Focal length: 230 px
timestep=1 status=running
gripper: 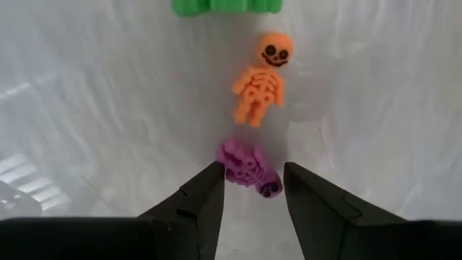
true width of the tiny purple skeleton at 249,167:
18 millimeters.
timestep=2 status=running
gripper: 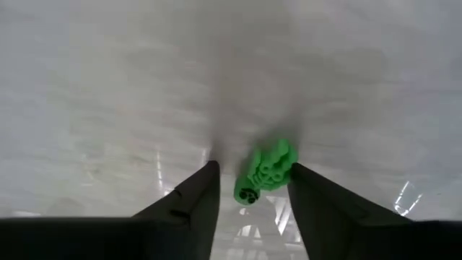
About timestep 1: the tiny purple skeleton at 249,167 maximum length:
31 millimeters.
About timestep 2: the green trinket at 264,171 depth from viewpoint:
99 millimeters.
